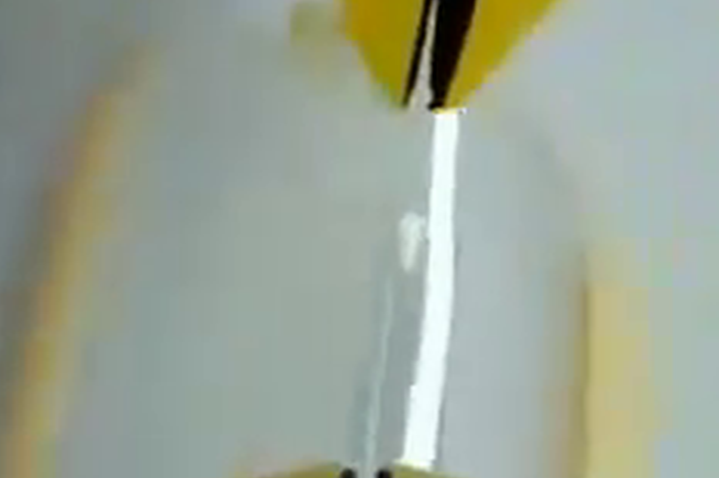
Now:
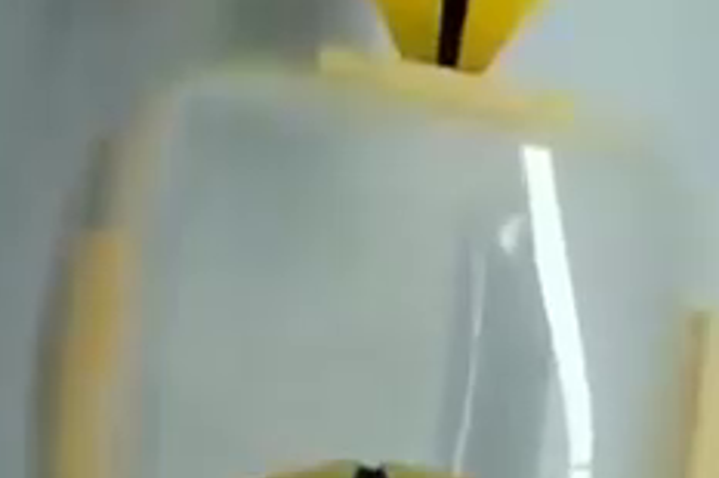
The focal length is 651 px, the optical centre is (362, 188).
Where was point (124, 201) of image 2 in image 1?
[87, 176]
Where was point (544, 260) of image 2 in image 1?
[444, 260]
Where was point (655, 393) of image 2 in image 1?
[548, 384]
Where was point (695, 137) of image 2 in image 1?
[576, 174]
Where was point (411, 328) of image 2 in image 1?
[329, 305]
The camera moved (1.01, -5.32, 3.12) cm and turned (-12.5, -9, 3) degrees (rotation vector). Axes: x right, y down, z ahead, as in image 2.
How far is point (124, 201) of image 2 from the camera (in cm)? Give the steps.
Match in image 1: (87, 176)
Lens distortion: too large to triangulate
Depth: about 19.7 cm
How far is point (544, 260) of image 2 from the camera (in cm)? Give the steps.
Match in image 1: (444, 260)
Lens distortion: small
Without the rotation = (444, 260) rotated by (12.5, 9, -3) degrees = (551, 110)
Disparity in y = 110 - 260 = -150 px
Pixels from centre = 110 - 188 = -78 px
Depth = (focal length * move down - pixels from centre * move ahead) / disparity = (651 * (-5.32) - (-78) * 3.12) / (-150) = (-3463.32 - (-243.36)) / (-150) = -3219.96 / (-150) = 21.5 cm
